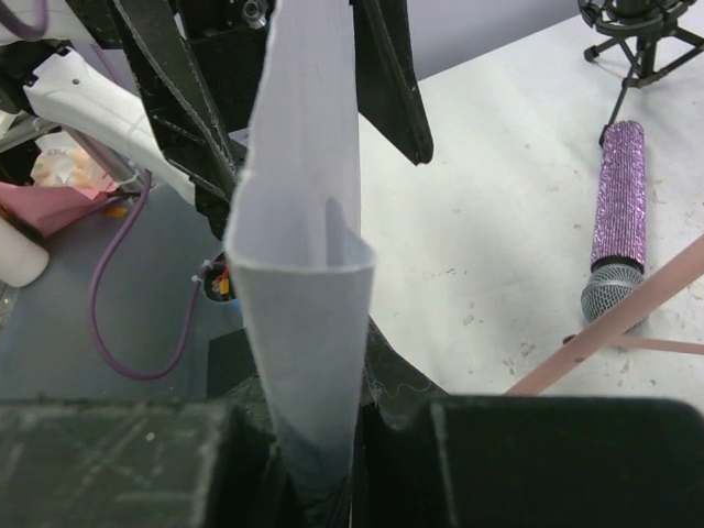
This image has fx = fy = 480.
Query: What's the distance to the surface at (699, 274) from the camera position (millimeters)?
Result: 212 mm
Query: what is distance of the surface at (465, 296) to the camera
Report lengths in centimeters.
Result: 47.0 cm
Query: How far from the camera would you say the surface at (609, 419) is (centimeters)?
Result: 3.3 cm
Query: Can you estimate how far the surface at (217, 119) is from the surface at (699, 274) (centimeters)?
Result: 22.0 cm
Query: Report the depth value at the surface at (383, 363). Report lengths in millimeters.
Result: 99 mm
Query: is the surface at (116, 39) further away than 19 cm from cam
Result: Yes
